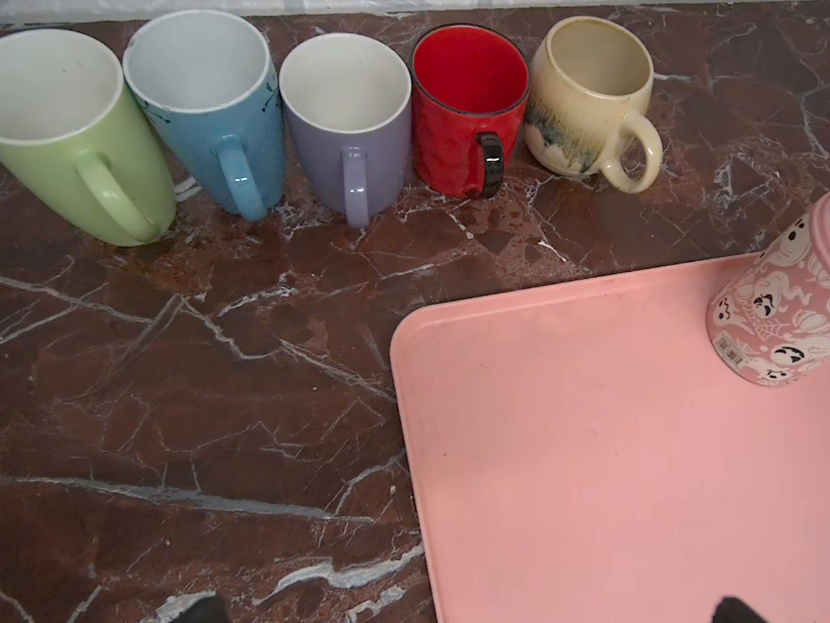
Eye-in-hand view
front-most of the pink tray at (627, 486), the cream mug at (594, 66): the pink tray
